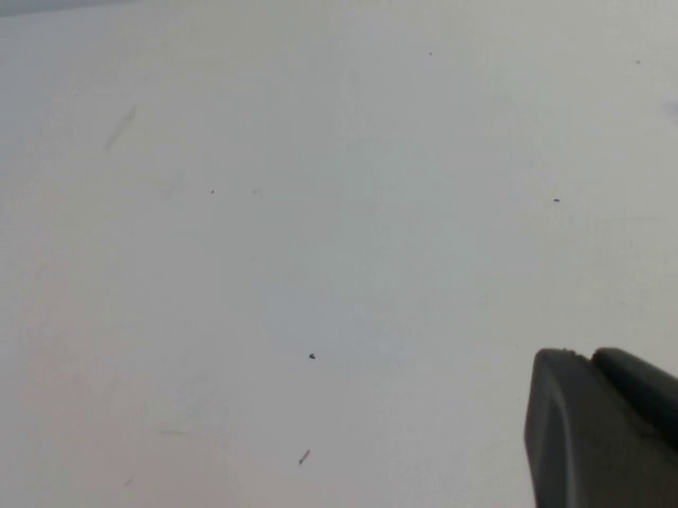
Q1. Quick one: depth of point (424,416)? Measure in inches. No need to be exact.
A1. Around 10 inches

Q2. How distant is point (552,39) from point (671,115)? Measure in inches. No need to be exact.
A2. Around 5 inches

Q3. Depth estimate for point (195,200), please. Measure in inches. No need to be exact.
A3. Around 15 inches

Q4. What is the depth value of point (653,491)? Measure in inches. No need to be exact.
A4. Around 3 inches

Q5. How far is it from point (195,200) over to point (424,416)? Measure in inches. No need to be exact.
A5. Around 8 inches

Q6. When you look at this photo, can you tell me which of the two, point (552,39) or point (671,115), is positioned farther away from the camera that took it?
A6. Point (552,39)

Q7. Guess how far point (19,86) is from the lens. Measure in inches. No need to be exact.
A7. Around 20 inches

